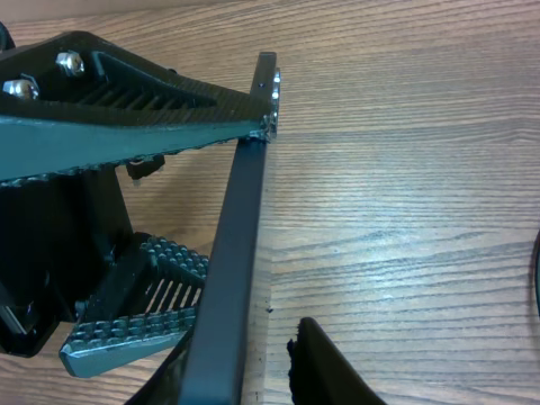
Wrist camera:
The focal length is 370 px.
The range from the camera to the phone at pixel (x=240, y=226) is 7.9 centimetres.
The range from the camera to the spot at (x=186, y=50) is 39.4 centimetres.
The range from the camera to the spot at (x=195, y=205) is 34.9 centimetres.
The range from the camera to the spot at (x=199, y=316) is 6.6 centimetres.
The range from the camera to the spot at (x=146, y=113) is 8.8 centimetres.
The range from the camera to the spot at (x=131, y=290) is 15.0 centimetres.
